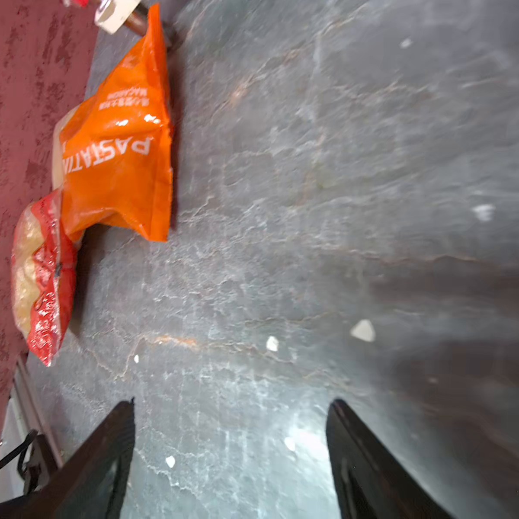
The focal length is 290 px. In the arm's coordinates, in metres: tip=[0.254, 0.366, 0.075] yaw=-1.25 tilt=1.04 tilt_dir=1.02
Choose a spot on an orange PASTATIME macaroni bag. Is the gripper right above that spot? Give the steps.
Orange PASTATIME macaroni bag: pixel (116, 132)
Spot straight below the gripper: (319, 393)
Offset right in the picture ≈ -0.142 m
Offset up in the picture ≈ 0.180 m
Picture right, in the arm's axes = (cos(yaw), sin(yaw)) = (cos(-1.25), sin(-1.25)) = (0.315, -0.949)
Picture up, in the arm's axes = (-sin(yaw), cos(yaw)) = (0.949, 0.315)
Move = offset right × picture right + offset up × picture up = -0.142 × (0.315, -0.949) + 0.180 × (0.949, 0.315) = (0.126, 0.191) m
New position = tip + move = (0.254, 0.366) + (0.126, 0.191) = (0.380, 0.557) m
Distance to move = √(0.126² + 0.191²) = 0.229 m
Lined up (within 0.02 m)? 0.229 ≥ 0.02, so no
